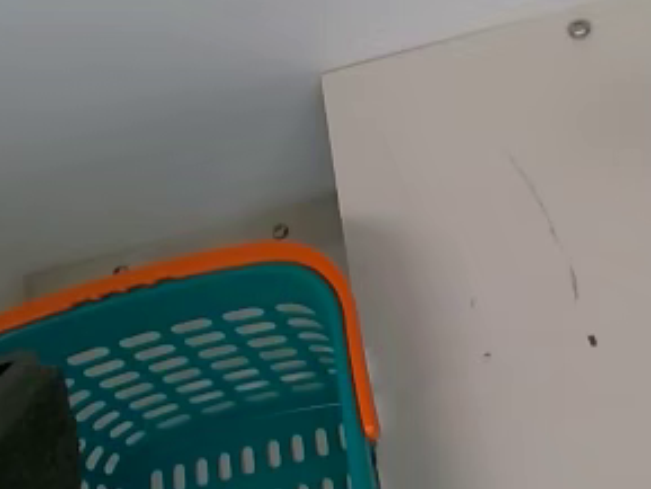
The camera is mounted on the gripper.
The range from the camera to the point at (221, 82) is 597 mm.
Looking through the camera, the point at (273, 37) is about 564 mm away.
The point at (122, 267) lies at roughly 752 mm from the camera.
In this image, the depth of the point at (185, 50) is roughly 568 mm.
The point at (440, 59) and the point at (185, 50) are 159 mm apart.
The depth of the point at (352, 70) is 590 mm.
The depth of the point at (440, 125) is 550 mm.
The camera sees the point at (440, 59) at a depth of 572 mm.
